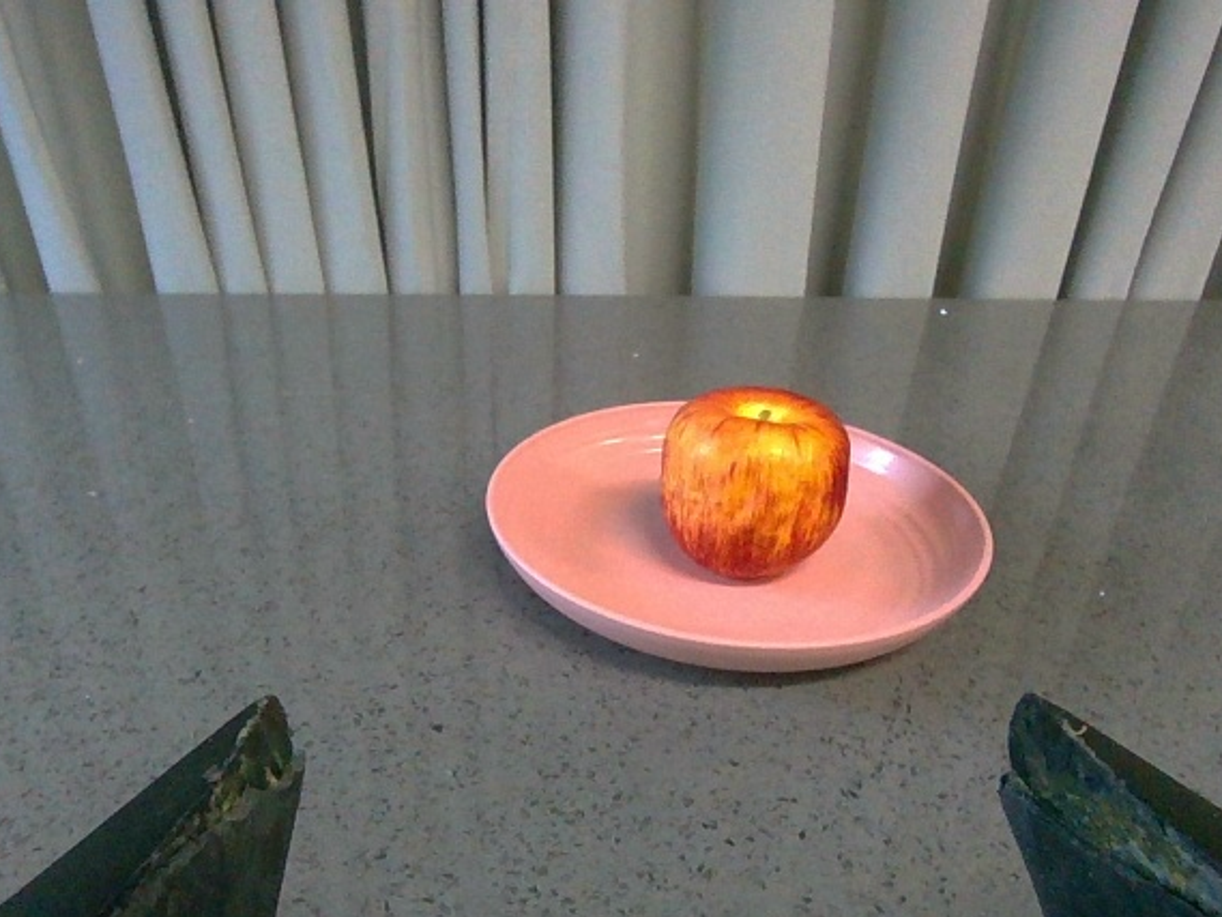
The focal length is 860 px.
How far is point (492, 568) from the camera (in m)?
0.346
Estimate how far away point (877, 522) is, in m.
0.363
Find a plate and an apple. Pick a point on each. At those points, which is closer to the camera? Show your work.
Plate: at (574, 514), depth ≈ 36.9 cm
Apple: at (757, 456), depth ≈ 29.1 cm
Comparison: 29.1 < 36.9
Answer: apple
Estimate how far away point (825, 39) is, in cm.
61.2
